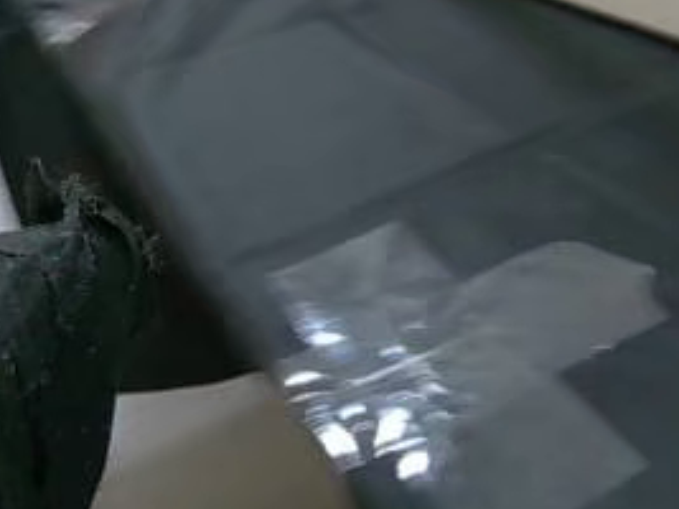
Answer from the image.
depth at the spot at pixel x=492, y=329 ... 14 inches
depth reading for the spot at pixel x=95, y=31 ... 26 inches
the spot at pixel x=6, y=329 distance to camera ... 3 inches
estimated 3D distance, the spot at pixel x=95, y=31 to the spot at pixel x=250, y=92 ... 7 inches
